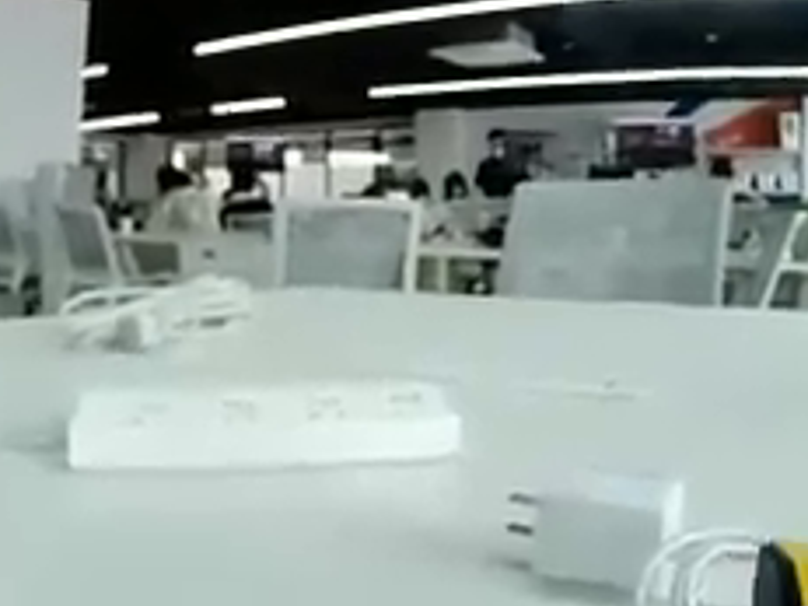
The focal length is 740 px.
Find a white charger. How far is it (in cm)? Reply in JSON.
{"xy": [589, 527], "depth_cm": 23.1}
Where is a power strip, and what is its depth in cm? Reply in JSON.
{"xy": [267, 422], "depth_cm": 37.8}
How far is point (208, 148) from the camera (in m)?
5.194
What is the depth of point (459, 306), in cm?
105.2
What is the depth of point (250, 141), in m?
5.243
